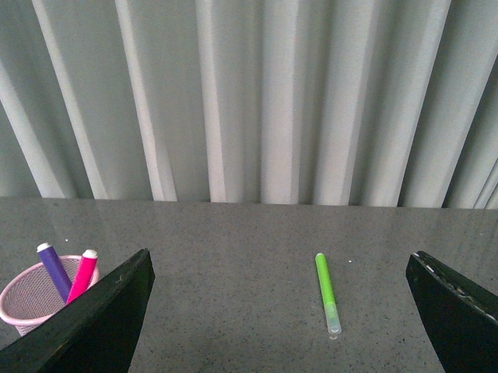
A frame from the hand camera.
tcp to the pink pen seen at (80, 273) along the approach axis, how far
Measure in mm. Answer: 159 millimeters.
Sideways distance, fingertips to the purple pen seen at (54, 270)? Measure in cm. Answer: Left by 22.4 centimeters.
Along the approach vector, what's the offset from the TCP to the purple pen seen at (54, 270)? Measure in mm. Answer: 172 millimeters.
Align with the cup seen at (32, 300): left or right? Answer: Left.
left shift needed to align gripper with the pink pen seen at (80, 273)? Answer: Yep.
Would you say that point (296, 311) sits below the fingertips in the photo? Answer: Yep.
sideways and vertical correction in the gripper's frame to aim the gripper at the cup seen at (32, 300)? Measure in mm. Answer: Left by 247 millimeters, down by 204 millimeters.
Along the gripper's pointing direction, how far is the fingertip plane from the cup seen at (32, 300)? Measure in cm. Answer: 15.4 centimeters.
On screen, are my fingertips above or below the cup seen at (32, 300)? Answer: Above.
